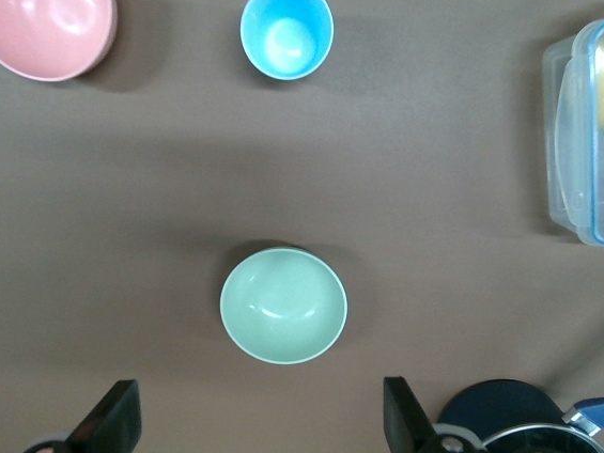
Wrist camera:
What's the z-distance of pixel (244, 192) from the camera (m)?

Its depth is about 0.459 m.

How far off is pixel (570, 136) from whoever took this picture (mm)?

Looks like 382 mm.

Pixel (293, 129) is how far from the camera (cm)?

It's roughly 44.0 cm from the lens.

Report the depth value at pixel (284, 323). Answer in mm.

Around 484 mm.

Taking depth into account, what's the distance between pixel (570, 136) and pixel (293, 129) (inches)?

Around 10.3 in.

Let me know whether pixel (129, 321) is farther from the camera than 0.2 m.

yes

